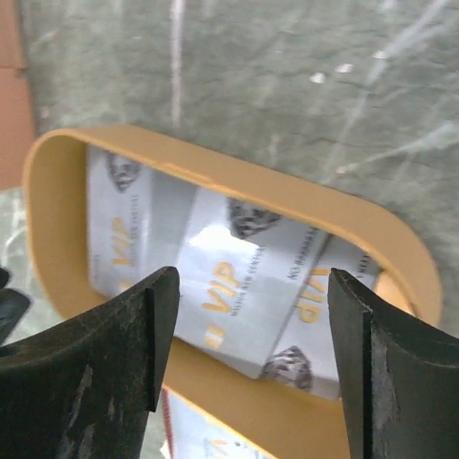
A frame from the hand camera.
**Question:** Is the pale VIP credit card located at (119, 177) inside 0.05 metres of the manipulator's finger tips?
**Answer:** No

